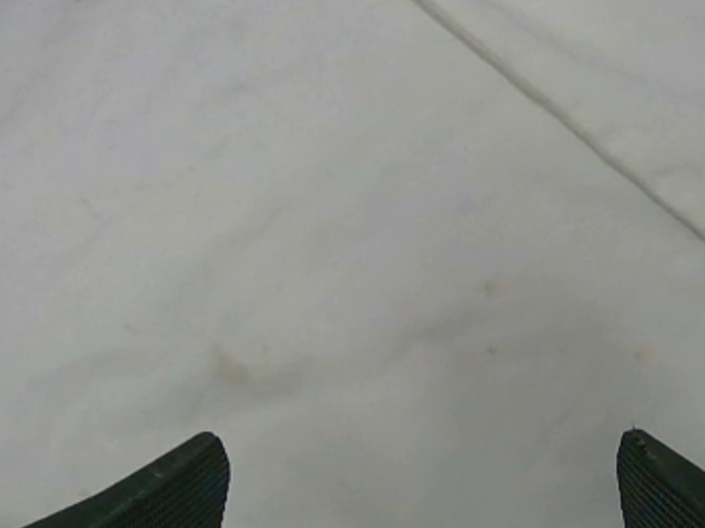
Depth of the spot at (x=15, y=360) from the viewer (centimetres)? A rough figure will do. Approx. 31 centimetres
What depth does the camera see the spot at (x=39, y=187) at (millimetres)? Approx. 319 millimetres
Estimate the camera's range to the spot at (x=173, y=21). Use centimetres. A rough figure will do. Approx. 31 centimetres
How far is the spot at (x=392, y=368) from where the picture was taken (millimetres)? Approx. 253 millimetres
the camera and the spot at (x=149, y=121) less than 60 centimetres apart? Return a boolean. True
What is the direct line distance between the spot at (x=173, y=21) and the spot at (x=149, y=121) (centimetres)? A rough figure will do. Approx. 4 centimetres
